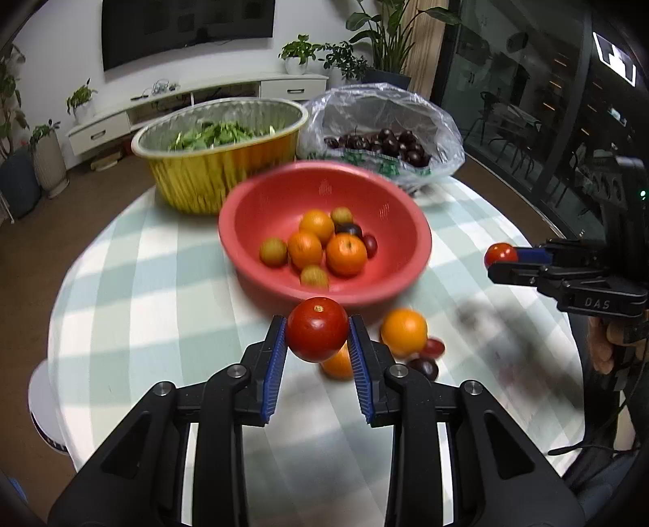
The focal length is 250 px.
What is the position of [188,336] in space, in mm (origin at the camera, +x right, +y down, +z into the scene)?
(-110, 65, 188)

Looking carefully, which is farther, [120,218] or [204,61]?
[204,61]

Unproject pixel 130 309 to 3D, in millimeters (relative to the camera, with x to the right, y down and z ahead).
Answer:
(-185, 49, 194)

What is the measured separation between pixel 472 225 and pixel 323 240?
25.2 cm

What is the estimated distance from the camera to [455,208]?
0.362 meters

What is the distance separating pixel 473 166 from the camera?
1.752 m

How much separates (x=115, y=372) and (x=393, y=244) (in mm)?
301

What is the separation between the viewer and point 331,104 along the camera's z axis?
0.331 metres

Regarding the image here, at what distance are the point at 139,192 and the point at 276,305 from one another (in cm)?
138.5

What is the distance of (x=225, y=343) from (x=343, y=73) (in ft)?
6.736

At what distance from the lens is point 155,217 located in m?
0.284

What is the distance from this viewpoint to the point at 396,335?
179 mm

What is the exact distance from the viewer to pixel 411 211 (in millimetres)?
242

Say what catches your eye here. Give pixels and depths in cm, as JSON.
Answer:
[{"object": "gold foil pan", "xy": [219, 178], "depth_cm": 24.9}, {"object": "red bowl", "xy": [390, 284], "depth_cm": 17.3}, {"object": "red tomato", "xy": [317, 335], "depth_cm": 10.1}, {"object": "small red fruit", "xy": [433, 347], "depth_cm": 18.6}]

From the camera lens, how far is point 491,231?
0.333m

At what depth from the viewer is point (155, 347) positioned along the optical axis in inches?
6.87

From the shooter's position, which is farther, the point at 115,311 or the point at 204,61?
the point at 204,61
